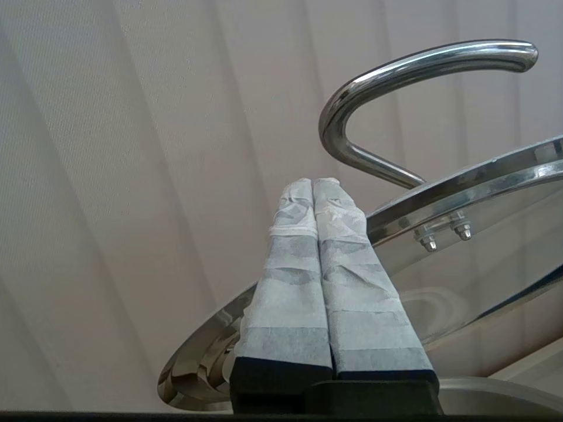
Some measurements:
Q: What's the depth to pixel <312, 128>? No need to be exact.
A: It's roughly 323 mm from the lens.
Q: What's the depth to pixel <153, 308>? No need to be exact.
A: It's roughly 329 mm from the lens.
Q: What's the depth to pixel <49, 115>? No need to be exact.
A: It's roughly 262 mm from the lens.
Q: What's the depth to pixel <97, 41>? No need to be exact.
A: It's roughly 259 mm from the lens.
